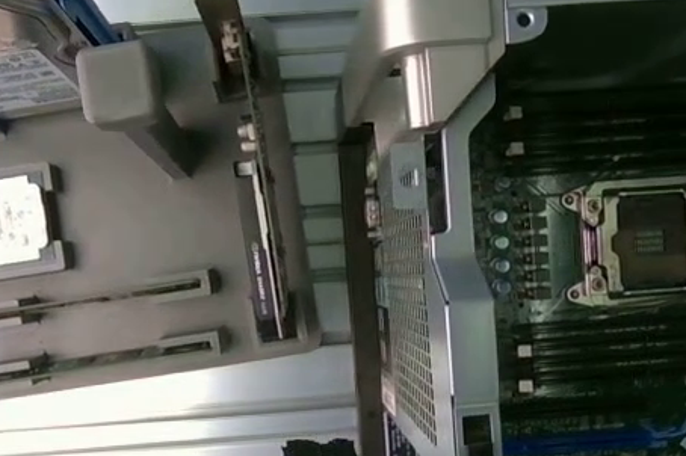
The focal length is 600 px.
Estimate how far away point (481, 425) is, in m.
0.206
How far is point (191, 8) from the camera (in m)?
0.364
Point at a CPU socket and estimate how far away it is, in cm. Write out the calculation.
Location: (650, 230)
Edges: (644, 178), (652, 303)
Size in the image = √((652 - 644)² + (303 - 178)²) = 125 px
Actual size ≈ 7.5 cm
Depth = focal length · actual size / size in the image = 600 · 7.5 / 125 = 36.0 cm
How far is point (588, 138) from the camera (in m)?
0.351
